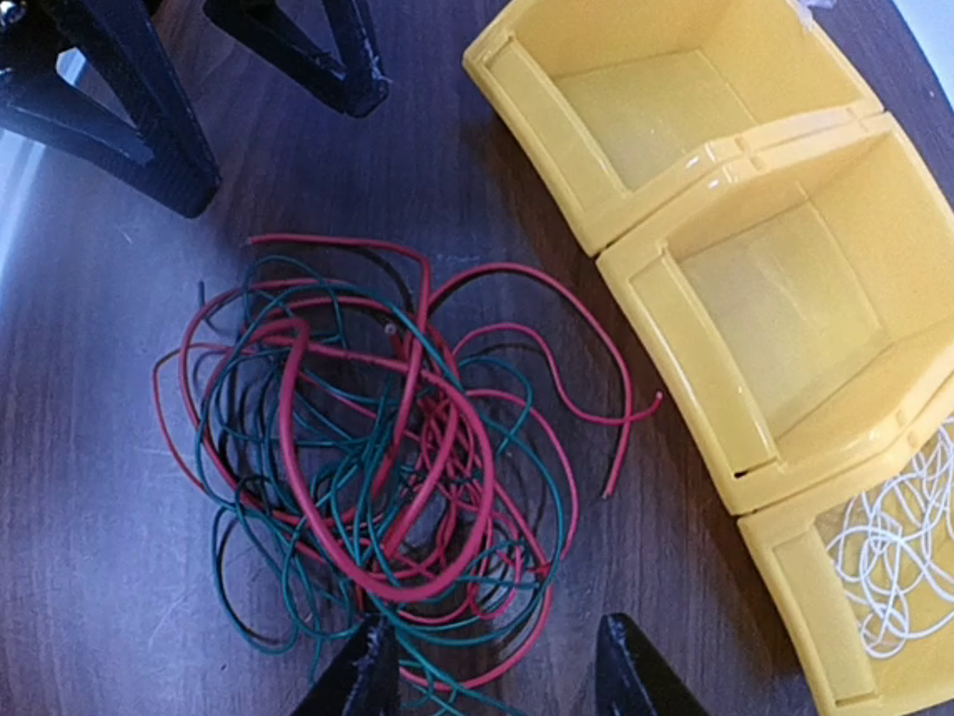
**Question:** What lateral and vertical jog brings the TCP onto the line toward the yellow bin @ (636, 72), in mm?
**Answer:** right 84, up 113

**Question:** What's the approach-axis offset to the yellow bin @ (636, 72) from the fingertips, in mm? Number only.
**Answer:** 274

